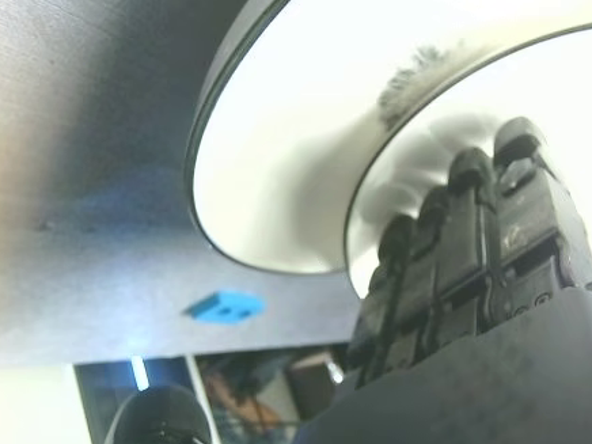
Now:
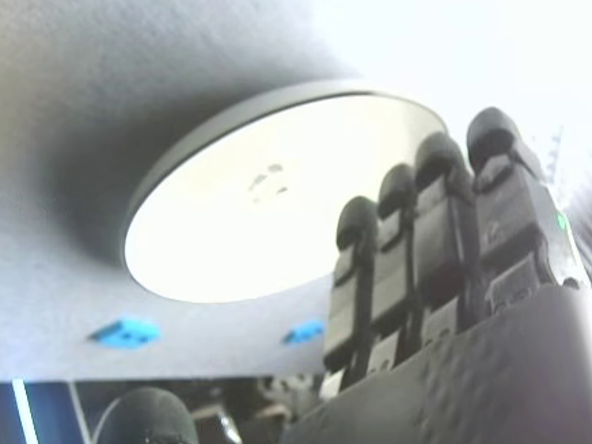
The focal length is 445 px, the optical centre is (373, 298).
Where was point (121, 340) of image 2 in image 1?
[220, 315]
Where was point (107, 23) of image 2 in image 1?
out of view
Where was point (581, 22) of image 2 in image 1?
out of view
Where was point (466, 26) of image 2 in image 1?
out of view
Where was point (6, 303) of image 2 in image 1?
[68, 282]
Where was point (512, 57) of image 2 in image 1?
out of view
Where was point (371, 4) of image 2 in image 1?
out of view
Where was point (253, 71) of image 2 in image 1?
out of view
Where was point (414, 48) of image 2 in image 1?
out of view
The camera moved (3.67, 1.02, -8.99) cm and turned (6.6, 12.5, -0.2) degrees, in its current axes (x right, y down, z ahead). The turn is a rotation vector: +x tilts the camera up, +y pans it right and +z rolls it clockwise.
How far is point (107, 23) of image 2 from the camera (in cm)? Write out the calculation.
In image 1: out of view, so can't triangulate
Depth ≈ 14.3 cm
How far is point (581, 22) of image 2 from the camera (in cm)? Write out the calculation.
In image 1: out of view, so can't triangulate
Depth ≈ 26.1 cm
